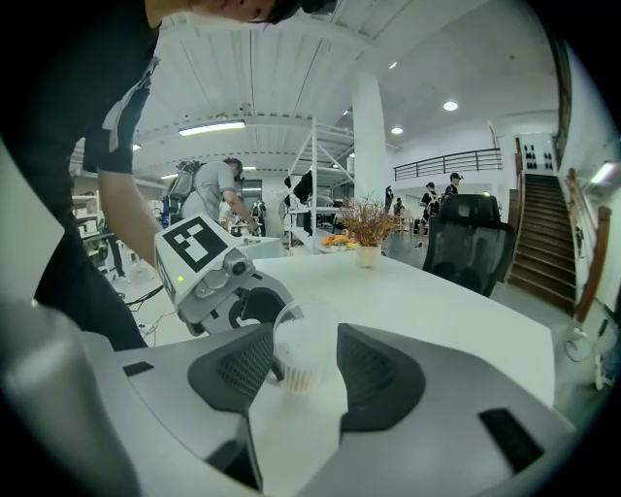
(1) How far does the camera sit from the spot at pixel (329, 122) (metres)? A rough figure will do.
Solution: 2.16
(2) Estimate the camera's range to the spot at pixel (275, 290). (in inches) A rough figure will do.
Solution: 8
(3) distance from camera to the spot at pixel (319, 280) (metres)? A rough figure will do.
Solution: 0.45
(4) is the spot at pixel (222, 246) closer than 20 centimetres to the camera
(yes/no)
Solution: yes
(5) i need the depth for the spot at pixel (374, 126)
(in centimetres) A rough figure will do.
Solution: 117
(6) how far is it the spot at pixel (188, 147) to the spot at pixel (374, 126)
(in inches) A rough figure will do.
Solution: 177
